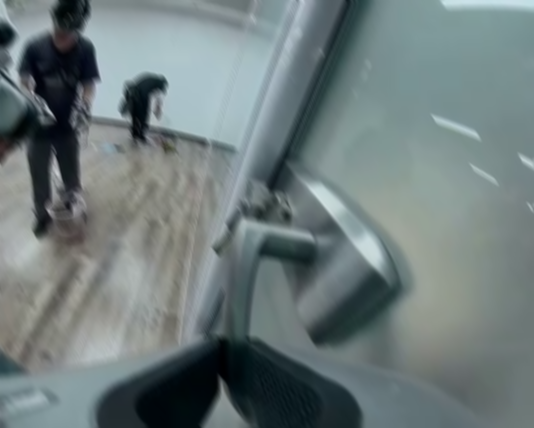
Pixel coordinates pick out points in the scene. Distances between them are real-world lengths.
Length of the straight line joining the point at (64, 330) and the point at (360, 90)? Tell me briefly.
Approximately 1.346 meters.
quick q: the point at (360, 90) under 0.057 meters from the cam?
no
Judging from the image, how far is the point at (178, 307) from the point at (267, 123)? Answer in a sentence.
The distance is about 1.159 meters.
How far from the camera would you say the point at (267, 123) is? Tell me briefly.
Somewhere near 0.201 meters.
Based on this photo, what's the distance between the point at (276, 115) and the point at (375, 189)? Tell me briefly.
Roughly 0.134 meters.
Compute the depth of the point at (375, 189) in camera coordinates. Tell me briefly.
Roughly 0.106 meters from the viewpoint.
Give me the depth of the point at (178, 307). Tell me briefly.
Somewhere near 1.013 meters.
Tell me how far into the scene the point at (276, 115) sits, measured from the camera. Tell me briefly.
0.197 meters.
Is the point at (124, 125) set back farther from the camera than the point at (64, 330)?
yes
